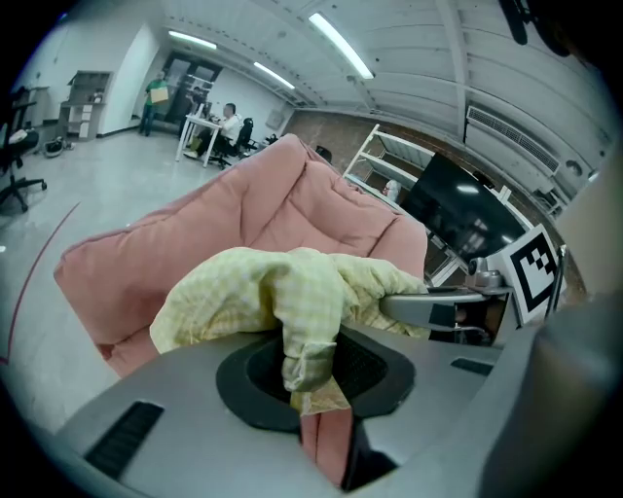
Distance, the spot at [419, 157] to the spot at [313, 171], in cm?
Approximately 226.9cm.
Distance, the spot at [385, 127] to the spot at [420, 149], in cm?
Approximately 142.8cm.
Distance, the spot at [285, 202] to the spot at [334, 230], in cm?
Approximately 18.2cm.
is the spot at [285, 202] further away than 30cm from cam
Yes.
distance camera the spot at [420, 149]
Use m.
Approximately 1.483m.
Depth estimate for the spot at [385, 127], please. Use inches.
Approximately 91.7in.
